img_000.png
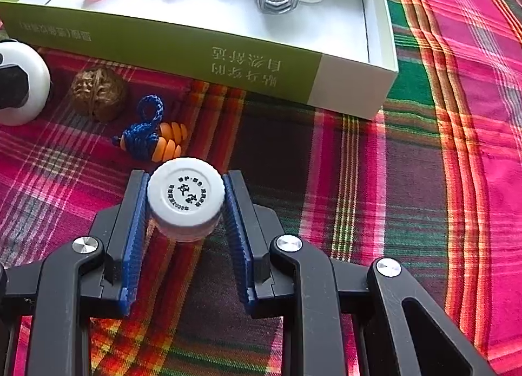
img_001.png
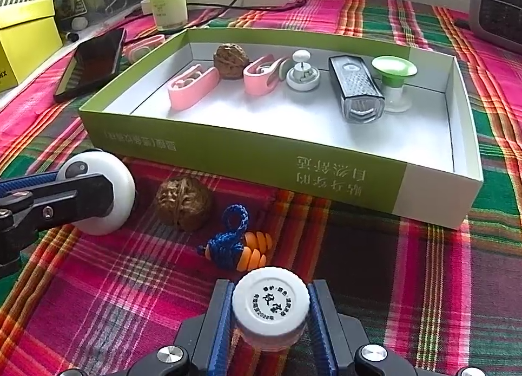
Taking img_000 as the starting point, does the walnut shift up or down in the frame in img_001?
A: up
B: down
B
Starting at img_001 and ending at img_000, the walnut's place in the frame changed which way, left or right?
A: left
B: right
A
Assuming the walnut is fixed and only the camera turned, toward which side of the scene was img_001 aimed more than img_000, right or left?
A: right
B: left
B
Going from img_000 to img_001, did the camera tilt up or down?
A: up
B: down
A
